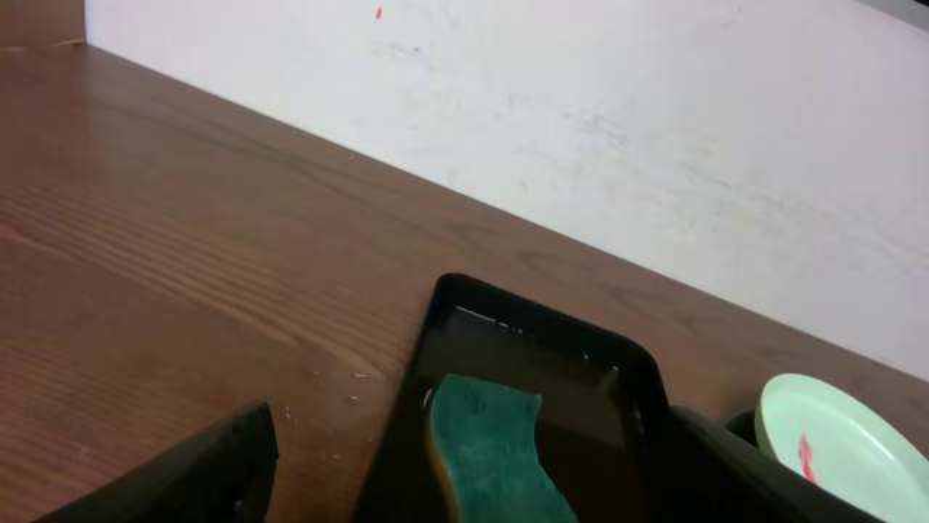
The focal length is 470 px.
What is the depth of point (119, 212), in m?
0.36
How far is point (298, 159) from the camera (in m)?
0.53
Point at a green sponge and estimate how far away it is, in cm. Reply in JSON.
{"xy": [498, 487], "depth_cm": 24.5}
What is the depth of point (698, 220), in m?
0.59
